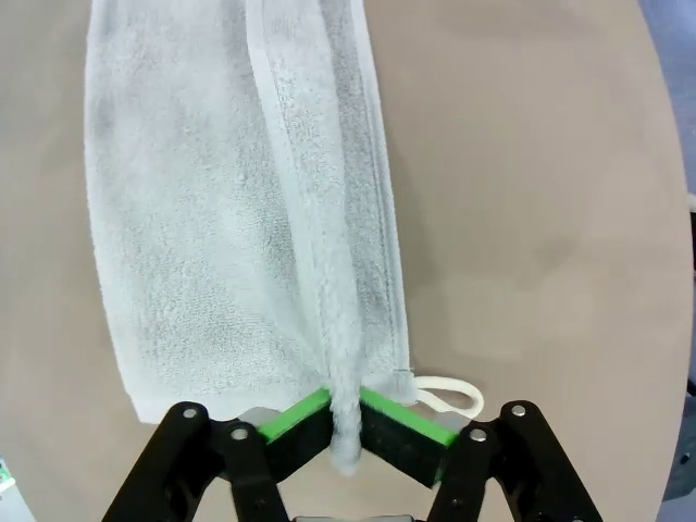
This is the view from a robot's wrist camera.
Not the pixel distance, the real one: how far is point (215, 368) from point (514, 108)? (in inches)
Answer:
8.1 in
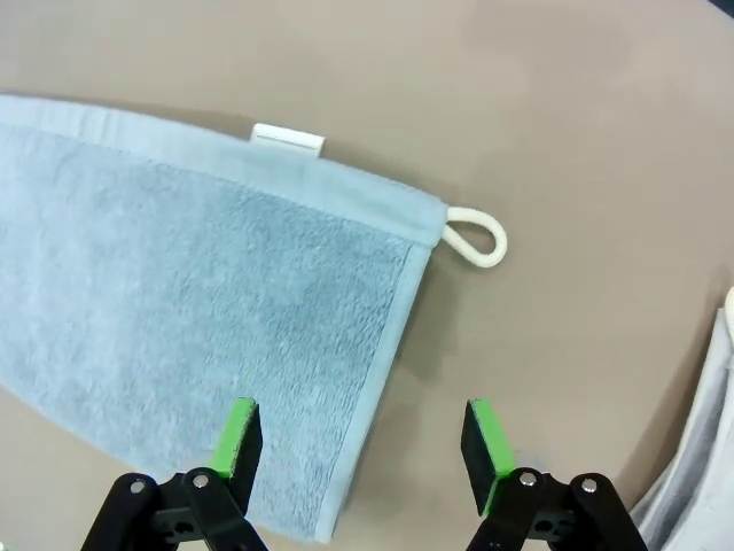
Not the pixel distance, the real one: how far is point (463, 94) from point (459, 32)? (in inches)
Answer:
1.1 in
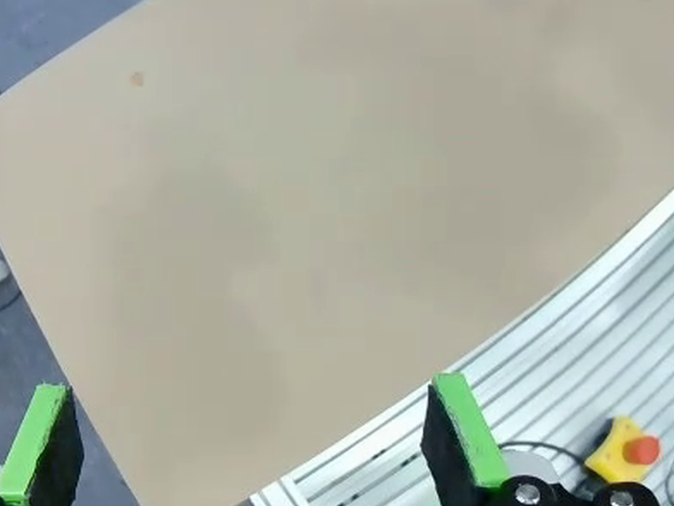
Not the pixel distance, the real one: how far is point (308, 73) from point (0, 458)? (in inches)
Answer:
55.6 in
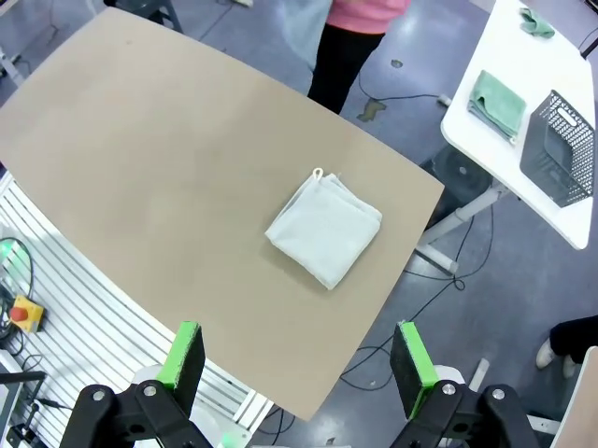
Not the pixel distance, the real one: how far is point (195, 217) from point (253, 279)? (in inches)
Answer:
6.8 in
